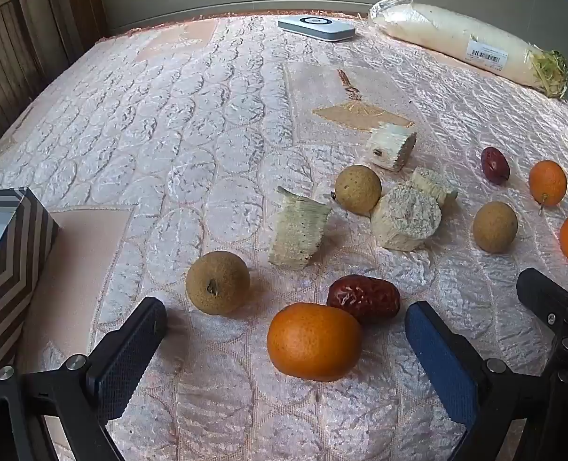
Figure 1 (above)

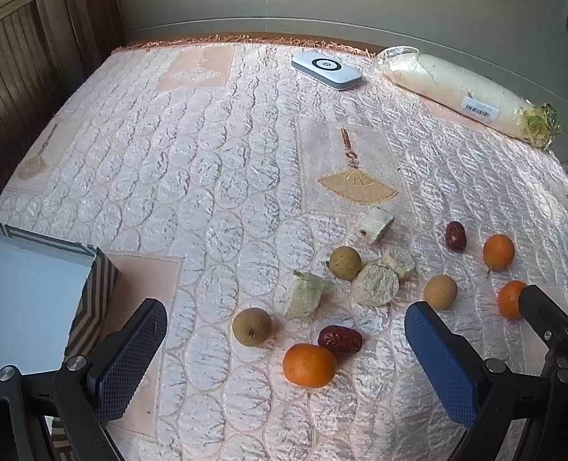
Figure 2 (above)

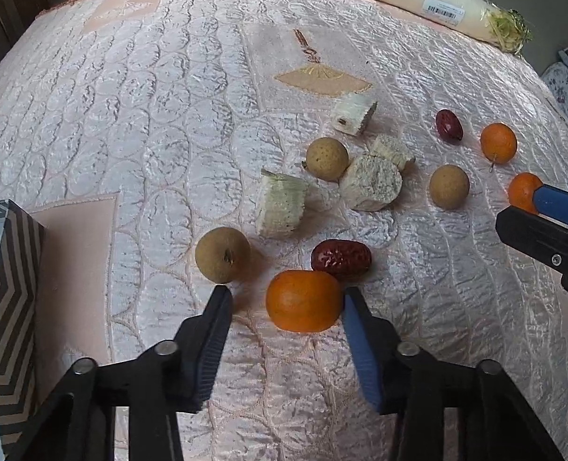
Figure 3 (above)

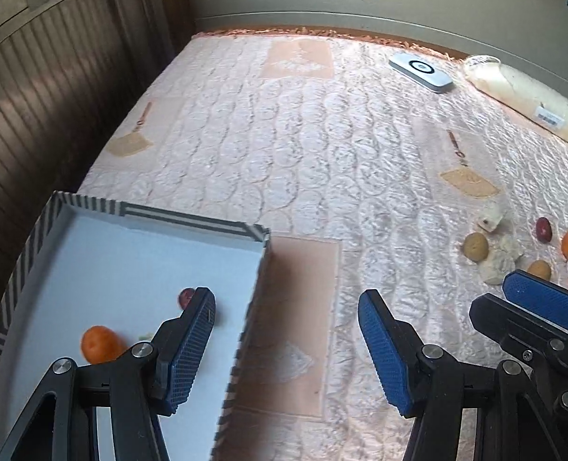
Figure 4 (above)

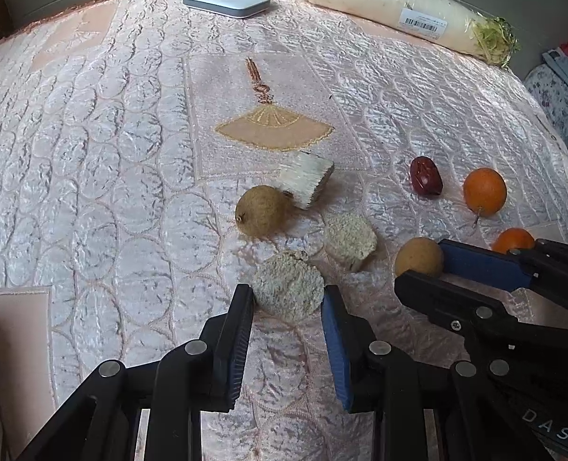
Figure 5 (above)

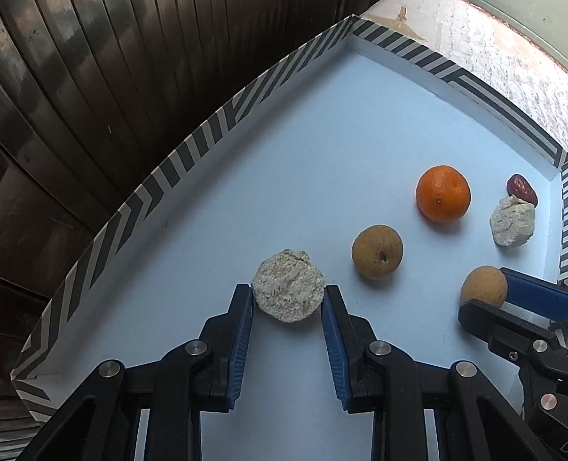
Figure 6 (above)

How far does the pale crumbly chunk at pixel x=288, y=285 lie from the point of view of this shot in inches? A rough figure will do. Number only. 5
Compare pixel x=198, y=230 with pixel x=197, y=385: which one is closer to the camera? pixel x=197, y=385
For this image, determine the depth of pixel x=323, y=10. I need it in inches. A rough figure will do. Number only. 17
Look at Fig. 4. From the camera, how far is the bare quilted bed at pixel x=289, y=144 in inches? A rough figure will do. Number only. 11
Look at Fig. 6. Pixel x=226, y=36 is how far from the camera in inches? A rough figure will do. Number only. 10
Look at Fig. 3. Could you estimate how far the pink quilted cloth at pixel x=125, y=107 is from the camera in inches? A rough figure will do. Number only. 7
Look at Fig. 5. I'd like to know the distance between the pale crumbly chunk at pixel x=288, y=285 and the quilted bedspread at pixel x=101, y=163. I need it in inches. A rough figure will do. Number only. 5
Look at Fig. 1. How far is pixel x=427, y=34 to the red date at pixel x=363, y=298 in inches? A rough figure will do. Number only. 14
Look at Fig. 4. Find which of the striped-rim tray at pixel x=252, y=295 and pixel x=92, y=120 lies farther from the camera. pixel x=92, y=120
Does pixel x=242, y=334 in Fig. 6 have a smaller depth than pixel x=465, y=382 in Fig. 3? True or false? False.
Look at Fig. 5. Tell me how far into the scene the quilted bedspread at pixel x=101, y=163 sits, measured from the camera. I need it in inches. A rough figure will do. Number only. 6
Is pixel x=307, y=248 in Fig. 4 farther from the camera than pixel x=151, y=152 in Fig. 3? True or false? True.
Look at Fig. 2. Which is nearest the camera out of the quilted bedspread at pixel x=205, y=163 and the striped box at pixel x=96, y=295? striped box
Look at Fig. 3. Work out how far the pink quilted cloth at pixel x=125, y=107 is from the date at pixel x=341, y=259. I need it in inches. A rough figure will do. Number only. 7
